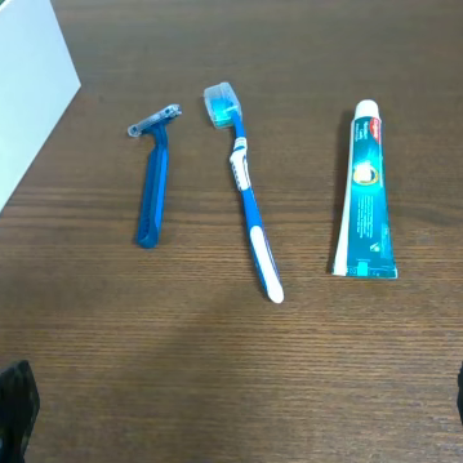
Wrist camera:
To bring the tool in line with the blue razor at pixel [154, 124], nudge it left.
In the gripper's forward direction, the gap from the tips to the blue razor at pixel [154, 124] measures 10.3 in.
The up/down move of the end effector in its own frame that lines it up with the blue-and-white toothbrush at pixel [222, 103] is 1.0 in up.
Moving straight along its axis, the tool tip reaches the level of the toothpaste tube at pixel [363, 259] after 5.7 in.
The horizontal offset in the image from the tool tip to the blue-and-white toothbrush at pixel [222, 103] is 0.5 in to the left.
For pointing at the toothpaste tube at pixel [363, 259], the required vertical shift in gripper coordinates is down.
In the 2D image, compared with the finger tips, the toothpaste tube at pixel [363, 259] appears higher.
